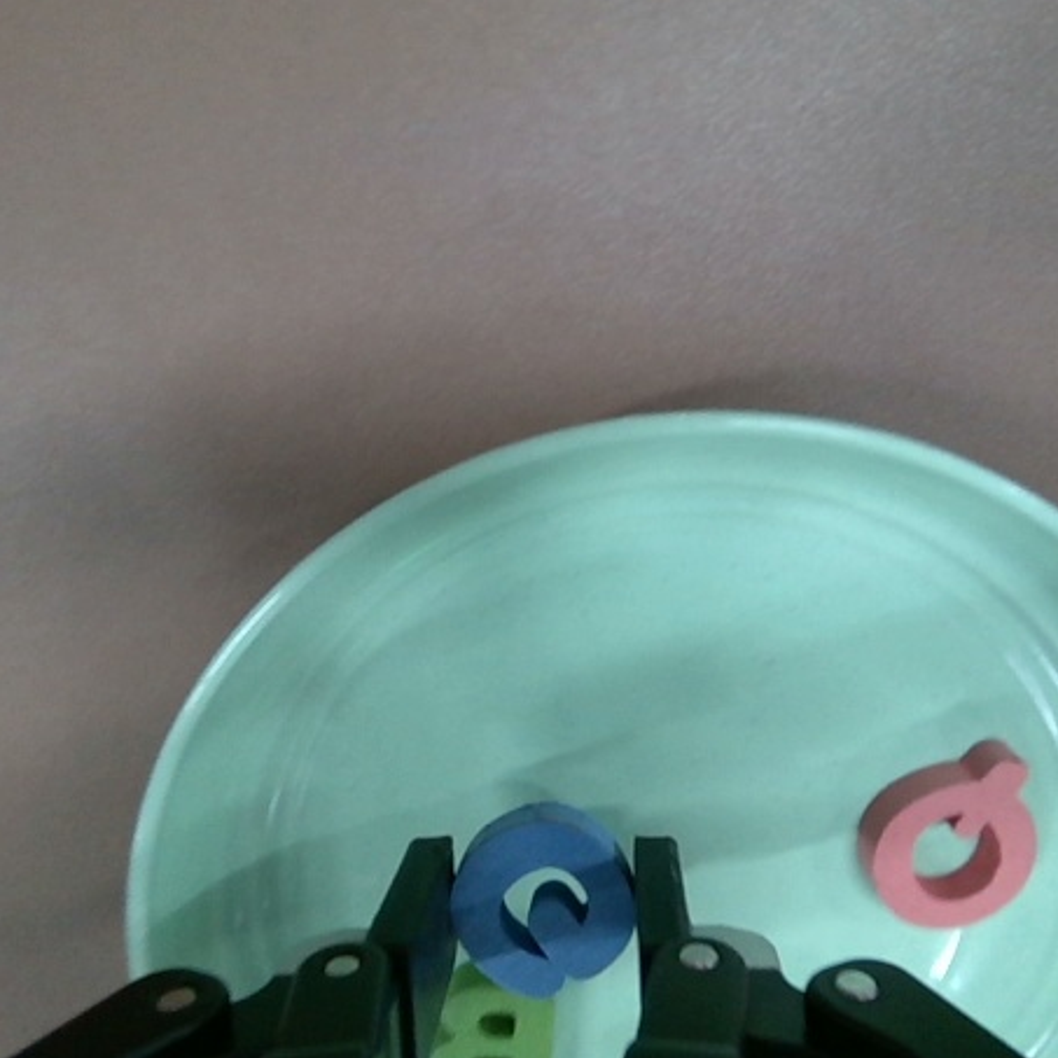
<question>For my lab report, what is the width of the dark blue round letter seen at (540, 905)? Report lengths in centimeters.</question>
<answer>About 3.0 cm</answer>
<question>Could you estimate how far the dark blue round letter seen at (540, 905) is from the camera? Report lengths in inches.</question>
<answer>About 5.7 in</answer>
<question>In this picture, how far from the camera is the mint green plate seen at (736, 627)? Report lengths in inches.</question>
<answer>About 6.5 in</answer>
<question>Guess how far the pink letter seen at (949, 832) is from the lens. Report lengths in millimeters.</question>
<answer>About 178 mm</answer>
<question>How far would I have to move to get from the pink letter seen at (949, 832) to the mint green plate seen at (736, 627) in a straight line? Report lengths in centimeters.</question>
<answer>About 6.2 cm</answer>
